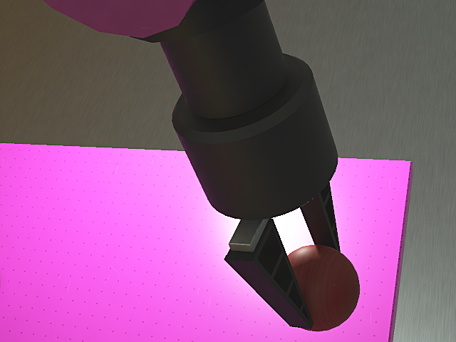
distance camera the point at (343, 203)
Roughly 0.919 meters.
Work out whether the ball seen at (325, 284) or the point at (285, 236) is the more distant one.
The point at (285, 236).
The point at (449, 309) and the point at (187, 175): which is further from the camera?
The point at (449, 309).
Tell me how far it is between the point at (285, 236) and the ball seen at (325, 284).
Roughly 0.432 meters.
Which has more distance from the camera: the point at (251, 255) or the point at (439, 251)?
The point at (439, 251).
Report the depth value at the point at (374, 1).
Roughly 2.176 meters.
